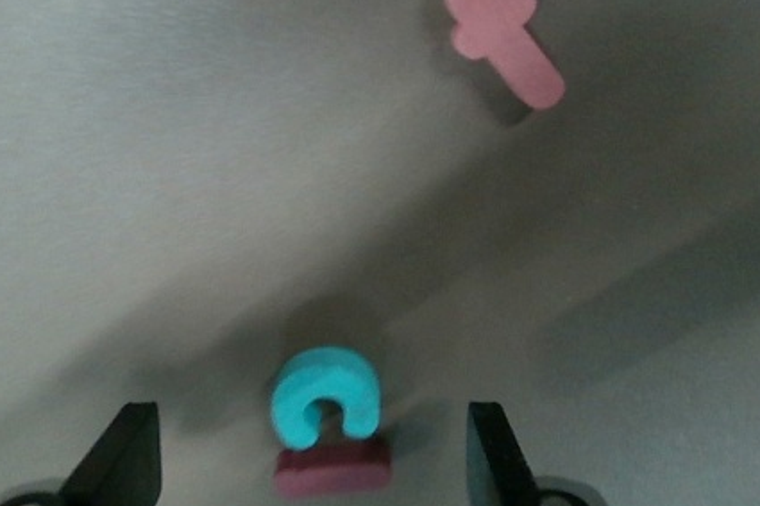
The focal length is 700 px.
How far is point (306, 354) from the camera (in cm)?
15.9
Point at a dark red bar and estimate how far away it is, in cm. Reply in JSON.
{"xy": [329, 465], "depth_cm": 16.2}
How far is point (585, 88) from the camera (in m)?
0.142
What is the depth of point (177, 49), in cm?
14.0
